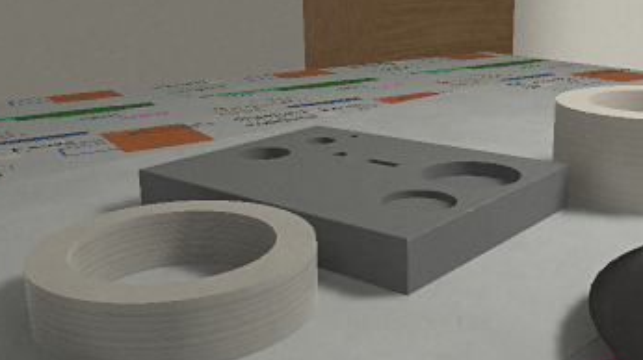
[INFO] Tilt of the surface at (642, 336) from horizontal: 21 deg
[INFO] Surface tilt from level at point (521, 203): 90 deg
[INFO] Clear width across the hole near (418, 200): 3 cm
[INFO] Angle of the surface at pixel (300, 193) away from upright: 90 deg
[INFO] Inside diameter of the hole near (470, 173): 5 cm
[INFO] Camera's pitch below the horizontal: 16 deg
